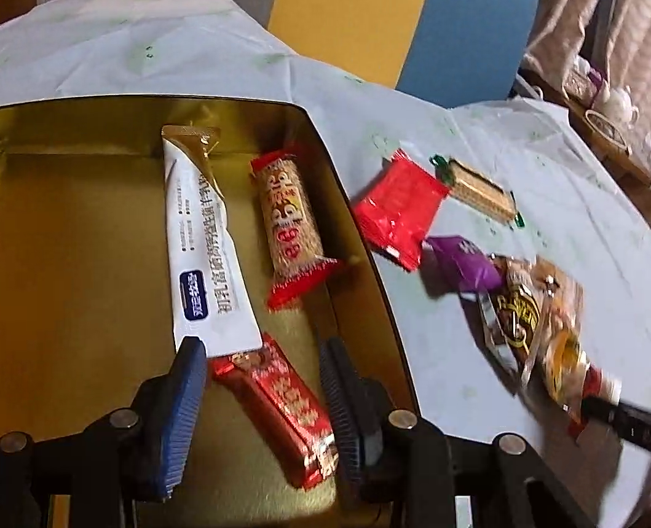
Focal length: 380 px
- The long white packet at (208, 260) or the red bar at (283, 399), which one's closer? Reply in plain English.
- It's the red bar.
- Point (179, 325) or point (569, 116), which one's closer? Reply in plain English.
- It's point (179, 325).
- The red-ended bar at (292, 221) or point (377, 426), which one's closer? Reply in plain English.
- It's point (377, 426).
